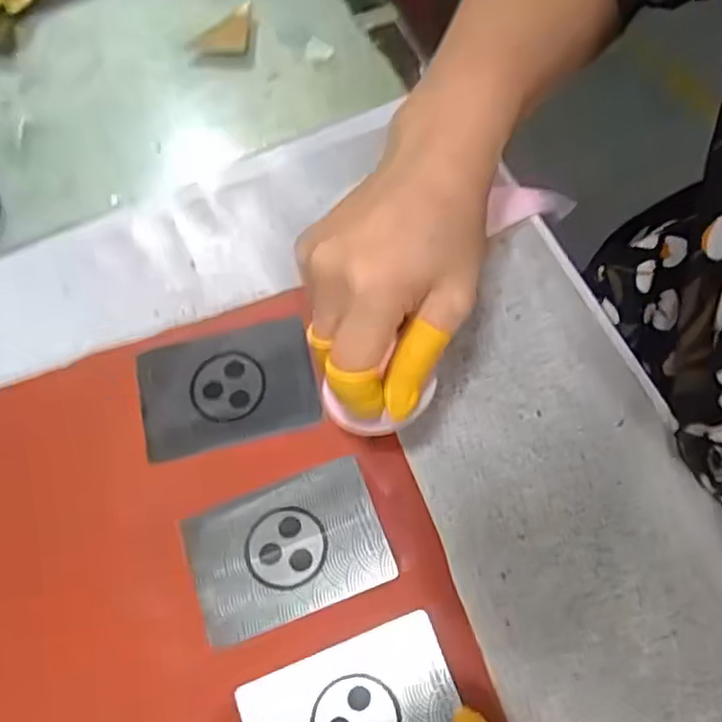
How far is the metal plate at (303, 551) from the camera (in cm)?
30.4
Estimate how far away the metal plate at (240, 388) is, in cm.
33.3
